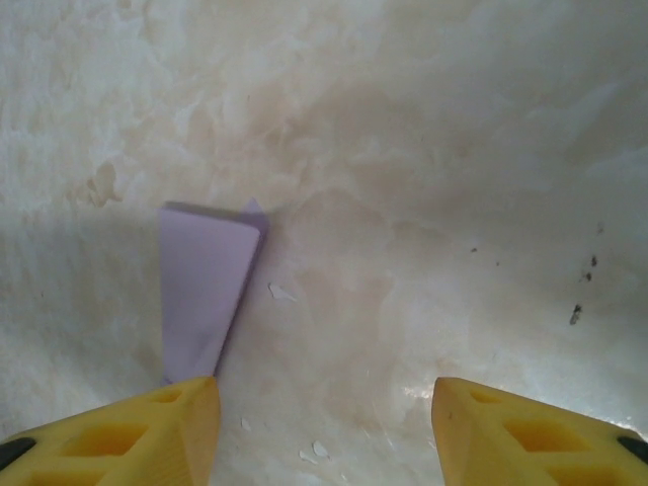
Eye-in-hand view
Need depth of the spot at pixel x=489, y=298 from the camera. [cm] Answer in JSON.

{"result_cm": 12.7}

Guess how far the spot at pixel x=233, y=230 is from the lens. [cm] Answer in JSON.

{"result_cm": 19.2}

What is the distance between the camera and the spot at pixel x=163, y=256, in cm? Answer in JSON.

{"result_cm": 22.9}

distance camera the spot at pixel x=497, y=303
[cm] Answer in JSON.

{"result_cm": 12.5}

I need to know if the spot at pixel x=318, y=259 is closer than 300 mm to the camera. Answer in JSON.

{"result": true}

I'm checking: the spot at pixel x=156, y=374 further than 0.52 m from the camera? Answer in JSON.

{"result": false}

